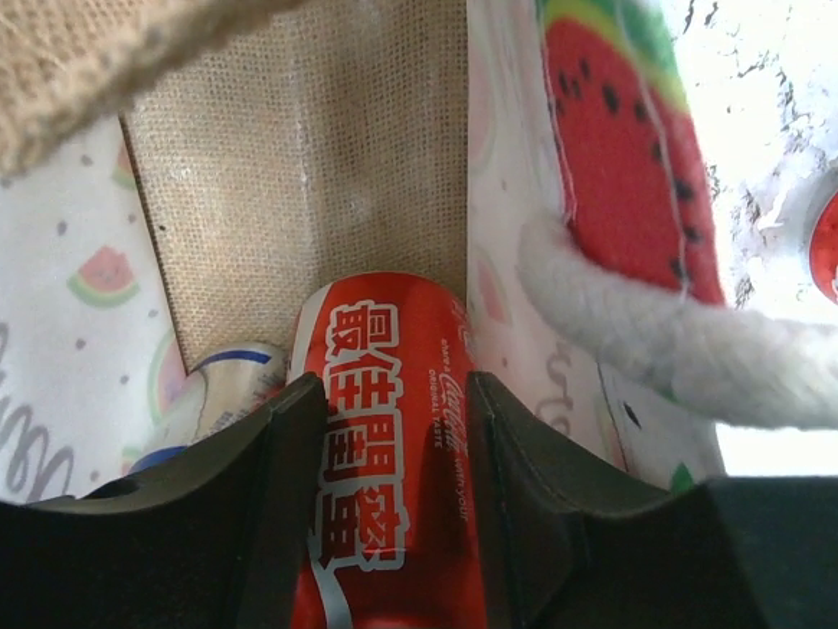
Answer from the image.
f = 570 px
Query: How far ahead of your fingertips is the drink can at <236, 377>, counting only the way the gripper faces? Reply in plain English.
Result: 3.1 centimetres more.
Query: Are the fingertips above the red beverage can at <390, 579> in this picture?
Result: Yep.
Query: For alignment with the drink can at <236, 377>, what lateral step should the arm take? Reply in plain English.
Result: Close to 5.9 centimetres left.
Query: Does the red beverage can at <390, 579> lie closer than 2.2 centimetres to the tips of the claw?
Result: nope
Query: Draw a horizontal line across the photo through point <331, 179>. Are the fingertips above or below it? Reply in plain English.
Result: In the photo, the fingertips are below point <331, 179>.
